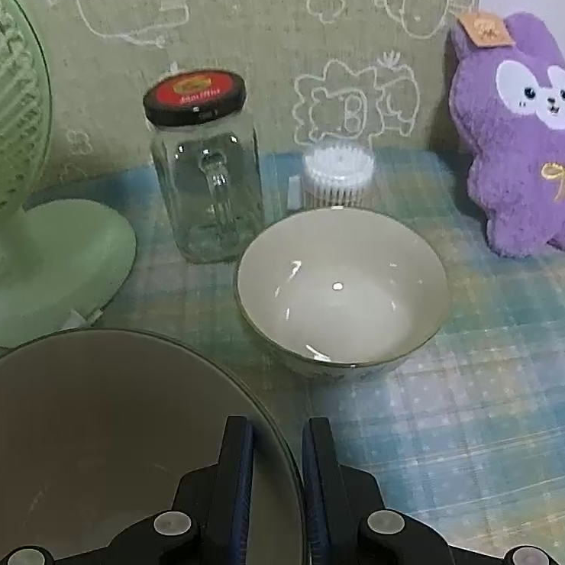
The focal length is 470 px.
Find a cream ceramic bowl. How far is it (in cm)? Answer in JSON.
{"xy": [343, 287], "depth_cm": 30.9}
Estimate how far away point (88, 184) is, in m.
0.451
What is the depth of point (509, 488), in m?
0.243
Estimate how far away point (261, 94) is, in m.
0.404
